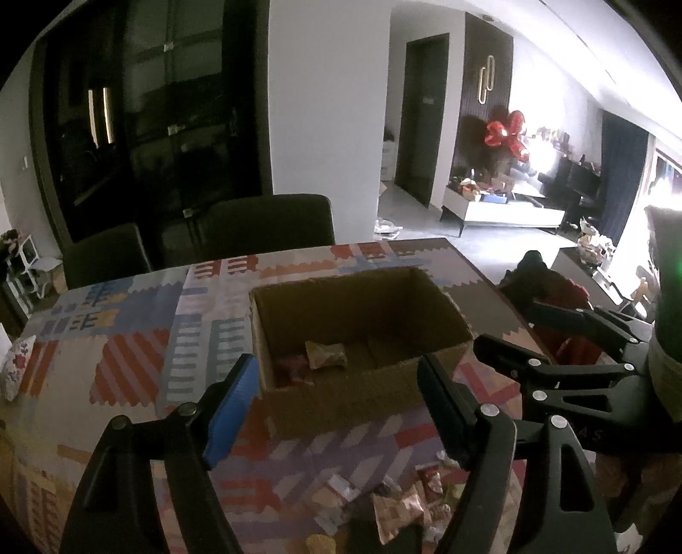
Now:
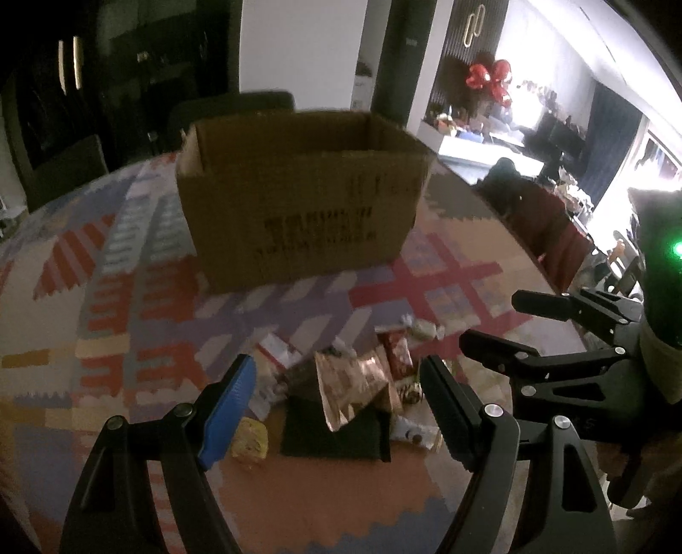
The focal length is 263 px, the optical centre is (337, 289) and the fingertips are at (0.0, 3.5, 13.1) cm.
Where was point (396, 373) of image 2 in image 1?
[429, 499]
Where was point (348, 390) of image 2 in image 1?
[396, 519]
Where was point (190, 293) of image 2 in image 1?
[262, 437]
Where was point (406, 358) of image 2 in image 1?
[438, 488]
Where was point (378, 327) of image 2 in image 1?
[418, 465]
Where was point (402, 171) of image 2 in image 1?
[446, 361]
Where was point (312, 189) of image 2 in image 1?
[373, 388]
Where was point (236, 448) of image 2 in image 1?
out of view
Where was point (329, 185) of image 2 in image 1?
[387, 383]
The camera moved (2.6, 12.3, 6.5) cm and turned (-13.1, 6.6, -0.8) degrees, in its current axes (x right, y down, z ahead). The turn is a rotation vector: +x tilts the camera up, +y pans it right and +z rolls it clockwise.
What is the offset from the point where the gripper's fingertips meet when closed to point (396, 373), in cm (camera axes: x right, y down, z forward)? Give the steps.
Same point in image 1: (429, 499)
Lens distortion: too large to triangulate
Estimated depth ≈ 23.2 cm
Right of the camera ≈ 5.5 cm
Down from the camera ≈ 7.8 cm
From the fingertips = (right, down, depth) - fingertips = (5.5, 7.8, 23.2) - (0.0, 3.5, 13.1) = (5.5, 4.3, 10.1) cm
Is that point where the fingertips would close? no
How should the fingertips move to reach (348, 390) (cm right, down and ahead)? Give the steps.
Same point in image 1: (396, 519)
Lens distortion: too large to triangulate
Estimated depth ≈ 19.1 cm
Right of the camera ≈ 0.8 cm
Down from the camera ≈ 7.7 cm
From the fingertips = (right, down, depth) - fingertips = (0.8, 7.7, 19.1) - (0.0, 3.5, 13.1) = (0.8, 4.2, 6.0) cm
Is that point where the fingertips would close? no
